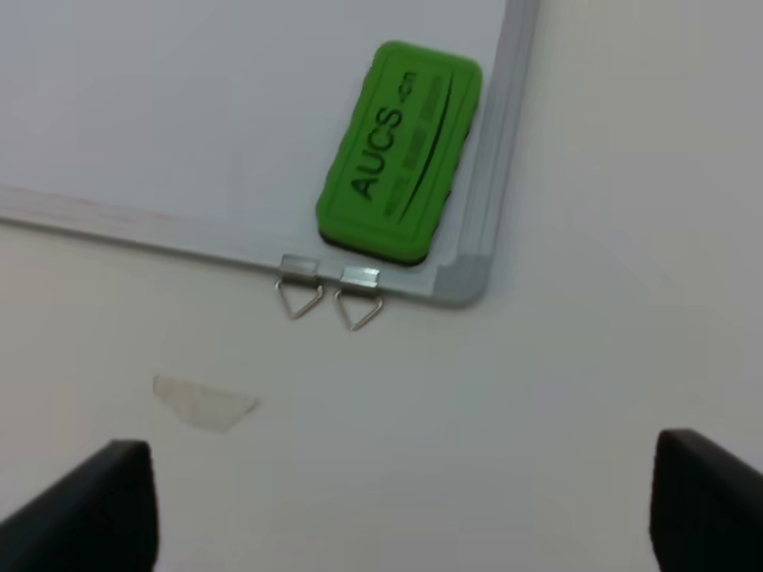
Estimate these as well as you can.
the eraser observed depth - 0.36 metres
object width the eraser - 0.06 metres
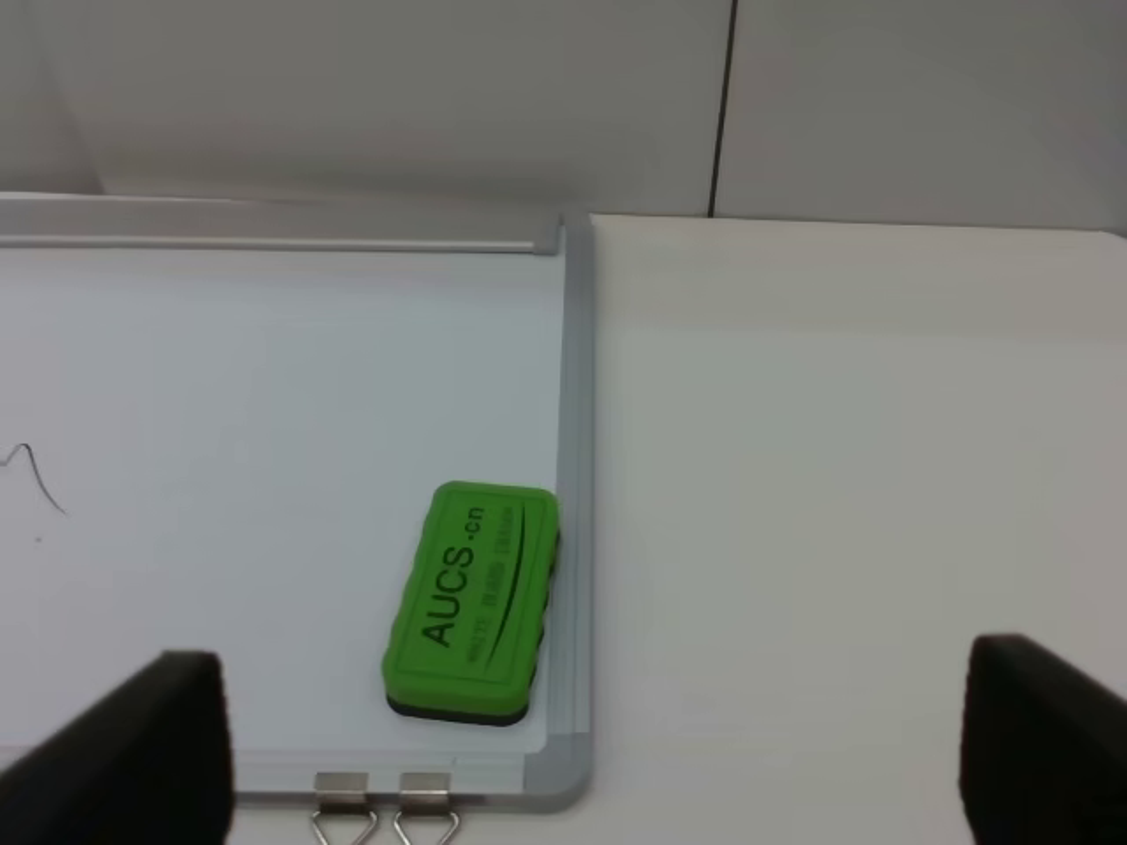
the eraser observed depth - 0.44 metres
